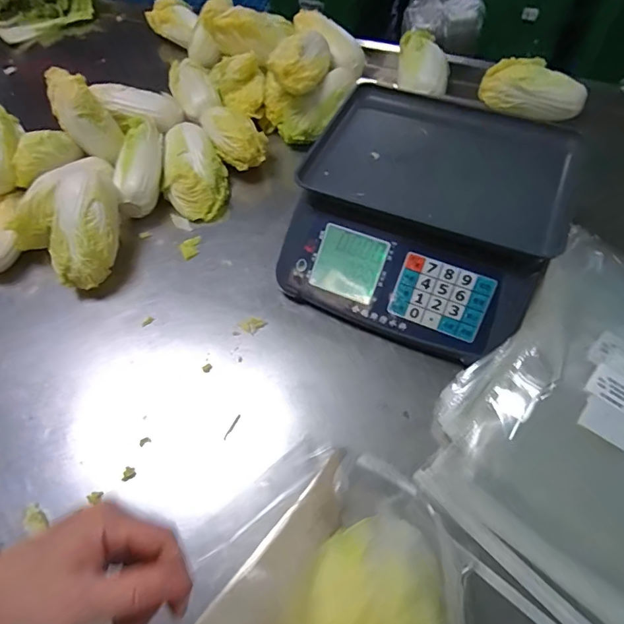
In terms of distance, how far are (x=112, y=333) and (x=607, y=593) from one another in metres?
0.656

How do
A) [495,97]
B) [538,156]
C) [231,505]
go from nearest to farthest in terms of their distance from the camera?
[231,505]
[538,156]
[495,97]

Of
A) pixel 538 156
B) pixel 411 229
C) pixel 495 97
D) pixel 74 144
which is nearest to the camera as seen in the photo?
pixel 411 229

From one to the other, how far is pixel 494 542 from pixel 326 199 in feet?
1.446

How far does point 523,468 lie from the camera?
0.478 m

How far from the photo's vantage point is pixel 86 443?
52.5 cm

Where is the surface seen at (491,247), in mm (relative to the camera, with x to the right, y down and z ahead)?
(216, -78, 516)

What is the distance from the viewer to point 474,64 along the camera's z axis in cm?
86.7

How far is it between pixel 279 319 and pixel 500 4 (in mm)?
1953

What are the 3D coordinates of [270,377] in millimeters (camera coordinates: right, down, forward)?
(-54, 86, 561)

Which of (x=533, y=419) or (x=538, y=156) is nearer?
(x=533, y=419)

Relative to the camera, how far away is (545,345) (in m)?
0.528

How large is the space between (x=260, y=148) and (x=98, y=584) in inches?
26.46

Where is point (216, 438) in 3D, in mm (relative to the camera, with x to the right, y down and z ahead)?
(-117, 153, 521)

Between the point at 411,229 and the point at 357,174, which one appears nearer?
the point at 411,229

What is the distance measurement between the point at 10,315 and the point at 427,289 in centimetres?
60.6

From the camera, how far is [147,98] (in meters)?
0.762

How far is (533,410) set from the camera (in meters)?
0.505

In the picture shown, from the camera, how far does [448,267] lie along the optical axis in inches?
20.88

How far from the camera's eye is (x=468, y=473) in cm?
48.1

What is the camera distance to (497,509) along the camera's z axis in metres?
0.464

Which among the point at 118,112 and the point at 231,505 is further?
the point at 118,112

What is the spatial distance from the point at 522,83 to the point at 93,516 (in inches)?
35.28
